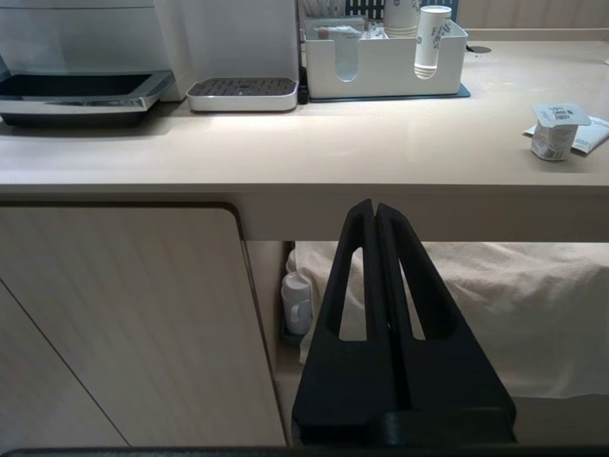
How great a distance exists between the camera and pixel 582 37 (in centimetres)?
98.8

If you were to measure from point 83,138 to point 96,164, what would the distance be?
9.8 cm

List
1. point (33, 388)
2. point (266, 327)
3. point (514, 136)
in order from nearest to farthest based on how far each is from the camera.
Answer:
point (514, 136) < point (266, 327) < point (33, 388)

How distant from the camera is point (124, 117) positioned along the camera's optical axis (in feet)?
2.283

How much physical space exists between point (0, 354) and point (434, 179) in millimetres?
884

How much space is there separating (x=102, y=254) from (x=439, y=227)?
0.498 m

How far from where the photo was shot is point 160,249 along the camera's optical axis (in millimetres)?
623

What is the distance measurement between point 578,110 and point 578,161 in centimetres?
6.9

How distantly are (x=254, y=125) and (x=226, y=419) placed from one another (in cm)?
67.2

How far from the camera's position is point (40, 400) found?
3.172 feet

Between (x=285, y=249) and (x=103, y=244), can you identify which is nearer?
(x=103, y=244)

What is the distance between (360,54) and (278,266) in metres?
0.443

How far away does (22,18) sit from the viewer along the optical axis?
700 millimetres

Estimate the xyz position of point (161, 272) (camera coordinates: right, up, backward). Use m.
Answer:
(-0.220, -0.068, -0.655)

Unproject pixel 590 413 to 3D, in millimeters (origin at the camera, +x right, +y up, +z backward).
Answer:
(635, -412, -857)

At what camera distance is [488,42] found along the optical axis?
100.8 cm

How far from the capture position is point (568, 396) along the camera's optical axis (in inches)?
31.38

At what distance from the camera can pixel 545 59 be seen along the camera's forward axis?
890mm

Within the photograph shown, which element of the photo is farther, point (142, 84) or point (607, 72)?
point (607, 72)

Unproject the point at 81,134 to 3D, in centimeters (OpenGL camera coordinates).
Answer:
(-35.4, 14.9, -68.9)

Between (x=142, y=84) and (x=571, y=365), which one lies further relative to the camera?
(x=571, y=365)

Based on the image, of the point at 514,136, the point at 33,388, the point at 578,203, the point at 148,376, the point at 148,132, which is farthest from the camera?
the point at 33,388

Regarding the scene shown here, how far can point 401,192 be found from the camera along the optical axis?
20.77 inches
